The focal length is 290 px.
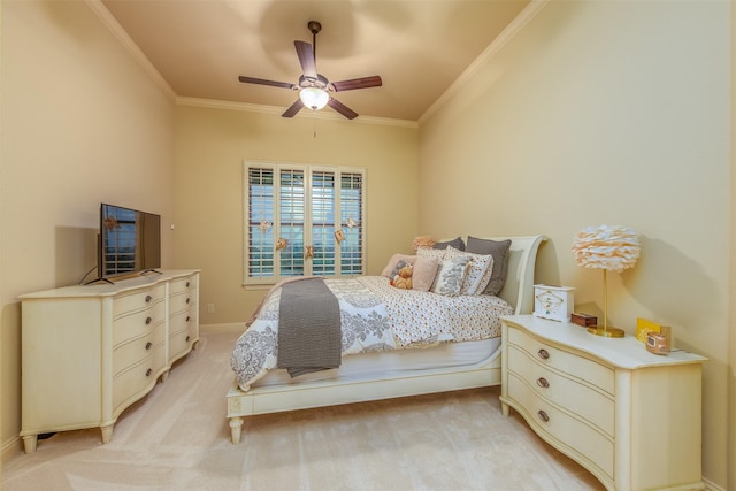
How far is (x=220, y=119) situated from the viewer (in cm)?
403

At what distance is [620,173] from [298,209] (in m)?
3.61

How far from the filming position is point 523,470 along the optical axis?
61.0 inches

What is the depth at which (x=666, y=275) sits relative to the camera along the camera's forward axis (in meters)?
1.55

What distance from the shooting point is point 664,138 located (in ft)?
5.15

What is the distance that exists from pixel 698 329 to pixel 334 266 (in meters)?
3.71

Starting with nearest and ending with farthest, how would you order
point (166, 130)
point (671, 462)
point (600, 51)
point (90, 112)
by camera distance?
point (671, 462), point (600, 51), point (90, 112), point (166, 130)

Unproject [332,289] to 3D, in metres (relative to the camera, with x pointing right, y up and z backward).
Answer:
(-0.31, -0.39, -2.59)

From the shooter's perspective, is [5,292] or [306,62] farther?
[306,62]

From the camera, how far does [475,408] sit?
2143mm

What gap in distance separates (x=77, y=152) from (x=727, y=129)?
3.91m

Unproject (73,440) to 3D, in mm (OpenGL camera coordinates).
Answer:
(-1804, -1196, -1783)

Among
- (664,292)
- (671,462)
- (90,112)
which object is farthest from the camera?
(90,112)

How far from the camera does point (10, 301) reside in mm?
1663

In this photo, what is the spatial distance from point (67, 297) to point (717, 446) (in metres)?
3.44

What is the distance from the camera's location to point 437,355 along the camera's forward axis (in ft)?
7.03

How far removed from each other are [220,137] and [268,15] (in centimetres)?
202

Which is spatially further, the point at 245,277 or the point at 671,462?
the point at 245,277

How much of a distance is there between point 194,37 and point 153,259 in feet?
7.08

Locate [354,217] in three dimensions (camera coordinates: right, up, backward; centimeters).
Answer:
(-21, 43, -457)

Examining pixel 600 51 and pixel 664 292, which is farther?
pixel 600 51

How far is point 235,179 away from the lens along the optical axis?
409 centimetres

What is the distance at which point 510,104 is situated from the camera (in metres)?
2.71
